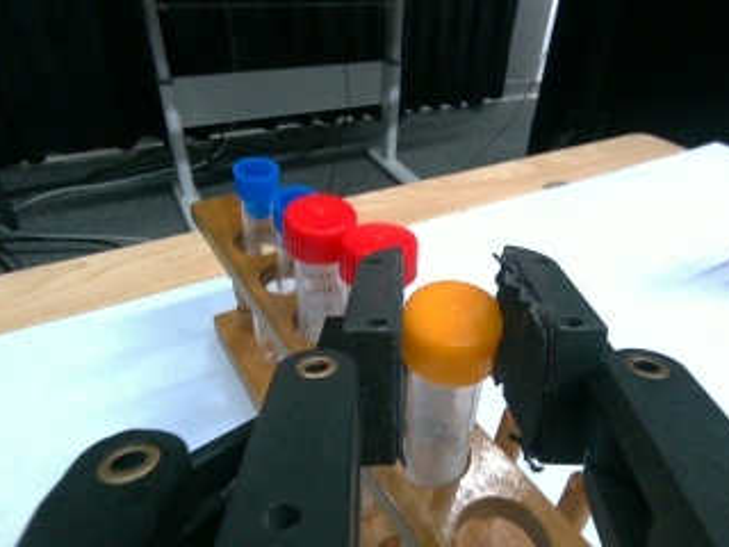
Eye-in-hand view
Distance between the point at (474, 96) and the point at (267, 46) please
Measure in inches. About 44.9 inches apart.
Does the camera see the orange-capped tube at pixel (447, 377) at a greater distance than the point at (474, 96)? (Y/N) N.
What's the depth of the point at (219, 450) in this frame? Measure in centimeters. I'd say 6.9 centimeters.
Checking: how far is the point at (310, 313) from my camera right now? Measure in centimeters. I'd estimate 15.9 centimeters.
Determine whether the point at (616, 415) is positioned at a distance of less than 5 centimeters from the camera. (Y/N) N.
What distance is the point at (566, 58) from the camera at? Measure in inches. Around 53.6 inches.
